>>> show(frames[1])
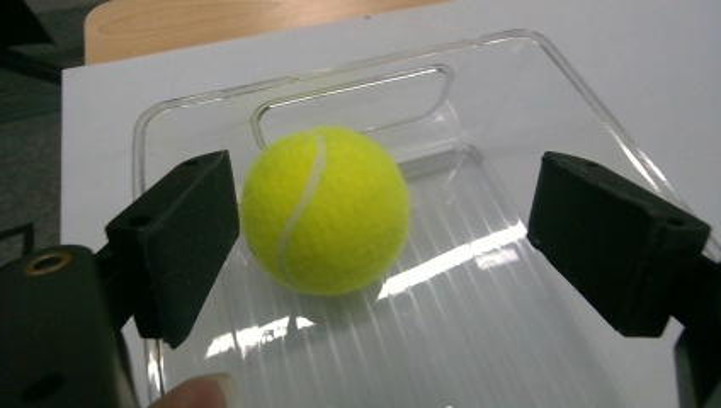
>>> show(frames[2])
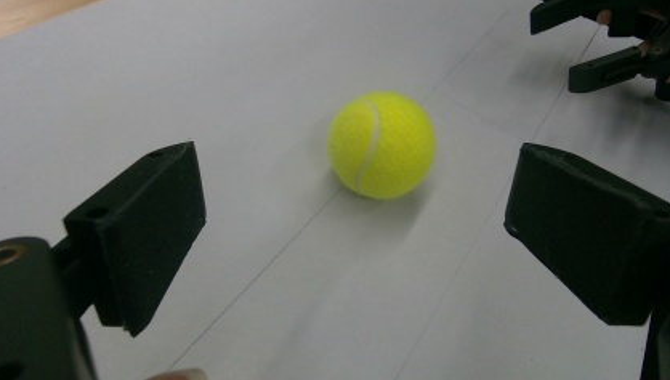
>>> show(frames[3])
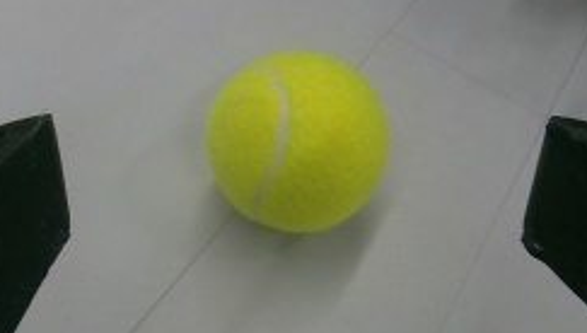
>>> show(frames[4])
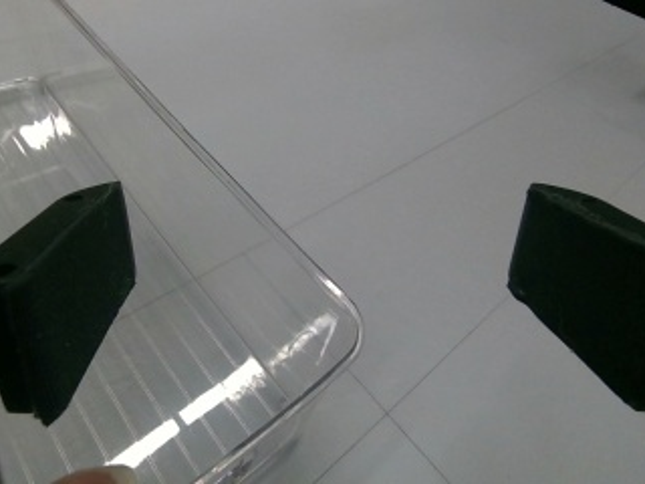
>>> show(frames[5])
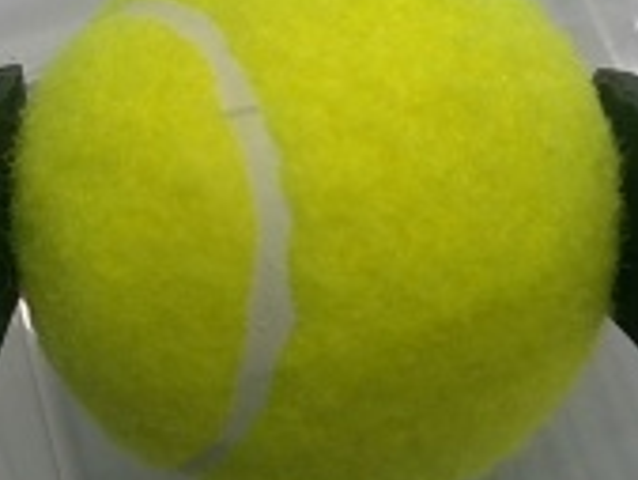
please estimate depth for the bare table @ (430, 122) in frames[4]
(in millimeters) 300
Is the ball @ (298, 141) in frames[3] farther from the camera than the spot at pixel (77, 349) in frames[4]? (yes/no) Yes.
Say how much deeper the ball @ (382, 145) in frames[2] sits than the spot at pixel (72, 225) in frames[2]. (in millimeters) 129
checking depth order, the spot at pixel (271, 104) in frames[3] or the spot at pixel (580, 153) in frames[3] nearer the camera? spot at pixel (580, 153) in frames[3]
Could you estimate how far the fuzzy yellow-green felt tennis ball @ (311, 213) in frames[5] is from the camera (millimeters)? 79
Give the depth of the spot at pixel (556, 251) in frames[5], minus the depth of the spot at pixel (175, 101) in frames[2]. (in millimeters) -177
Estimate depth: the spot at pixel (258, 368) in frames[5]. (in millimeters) 84
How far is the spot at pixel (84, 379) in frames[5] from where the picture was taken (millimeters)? 92
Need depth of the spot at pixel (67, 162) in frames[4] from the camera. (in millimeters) 216
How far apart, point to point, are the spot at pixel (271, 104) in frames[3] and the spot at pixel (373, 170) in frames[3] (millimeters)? 42
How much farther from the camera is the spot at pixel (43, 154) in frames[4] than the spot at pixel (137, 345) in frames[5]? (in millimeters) 131
